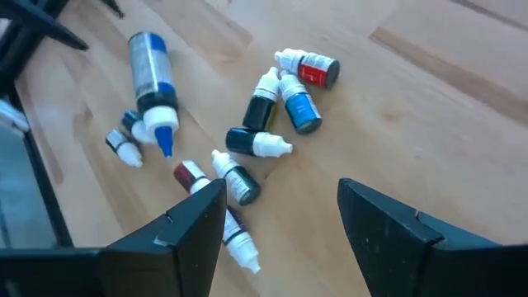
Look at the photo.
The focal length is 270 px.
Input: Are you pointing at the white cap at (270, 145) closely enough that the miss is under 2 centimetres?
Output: Yes
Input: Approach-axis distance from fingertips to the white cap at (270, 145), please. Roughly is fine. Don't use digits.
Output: Eight centimetres
